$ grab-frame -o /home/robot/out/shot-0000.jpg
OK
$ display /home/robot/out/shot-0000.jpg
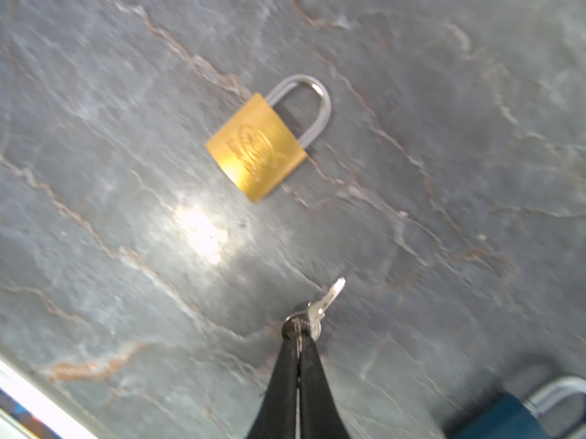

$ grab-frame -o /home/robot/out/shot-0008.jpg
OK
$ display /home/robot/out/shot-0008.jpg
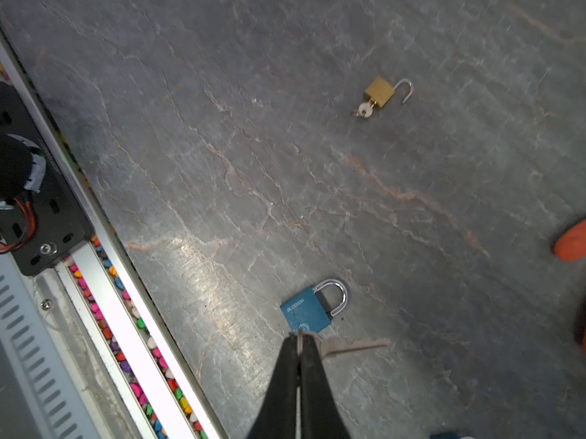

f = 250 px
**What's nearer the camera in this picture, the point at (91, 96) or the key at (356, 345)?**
The key at (356, 345)

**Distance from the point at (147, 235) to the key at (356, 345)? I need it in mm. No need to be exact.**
233 mm

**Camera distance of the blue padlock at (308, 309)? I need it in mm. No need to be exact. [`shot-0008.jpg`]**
231 mm

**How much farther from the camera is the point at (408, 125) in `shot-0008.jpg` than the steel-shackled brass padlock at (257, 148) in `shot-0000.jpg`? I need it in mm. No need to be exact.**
187 mm

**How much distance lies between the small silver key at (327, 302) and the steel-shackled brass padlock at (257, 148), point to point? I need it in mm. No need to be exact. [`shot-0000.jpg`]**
62 mm

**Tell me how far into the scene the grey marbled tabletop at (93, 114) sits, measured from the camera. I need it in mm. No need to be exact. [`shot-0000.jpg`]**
87 mm

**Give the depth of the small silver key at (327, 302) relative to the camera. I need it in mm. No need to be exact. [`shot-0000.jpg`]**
100 mm

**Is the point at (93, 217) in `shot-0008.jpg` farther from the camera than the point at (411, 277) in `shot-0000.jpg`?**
Yes

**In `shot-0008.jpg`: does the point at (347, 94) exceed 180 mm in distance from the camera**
Yes

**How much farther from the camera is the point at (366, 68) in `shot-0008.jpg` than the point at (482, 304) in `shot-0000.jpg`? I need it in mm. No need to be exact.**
174 mm

